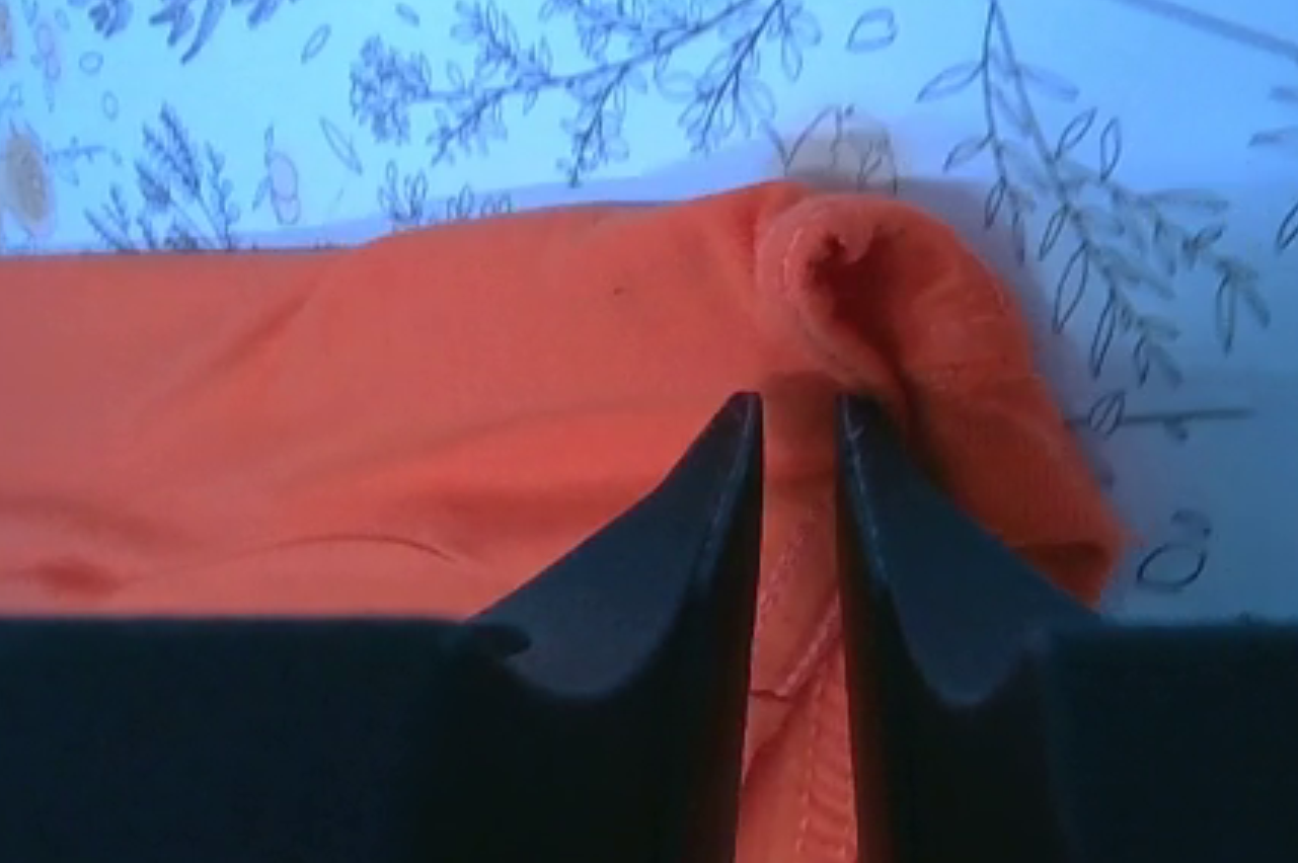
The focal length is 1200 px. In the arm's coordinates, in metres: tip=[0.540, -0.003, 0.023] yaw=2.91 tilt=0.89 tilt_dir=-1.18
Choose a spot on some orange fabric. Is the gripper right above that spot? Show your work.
Orange fabric: at (378, 429)
Going straight down, the gripper lands at: (810, 411)
Gap right in the image ≈ -0.096 m
Gap up in the image ≈ -0.022 m
Image right, in the arm's axes = (cos(yaw), sin(yaw)) = (cos(2.91), sin(2.91)) = (-0.973, 0.230)
Image up, in the arm's axes = (-sin(yaw), cos(yaw)) = (-0.230, -0.973)
Move = gap right × image right + gap up × image up = -0.096 × (-0.973, 0.230) + (-0.022) × (-0.230, -0.973) = (0.098, -0.001) m
Goal = tip + move = (0.540, -0.003) + (0.098, -0.001) = (0.638, -0.004) m
Length of the move = √(0.098² + (-0.001)²) = 0.098 m
Lined up (within 0.02 m)? 0.098 ≥ 0.02, so no
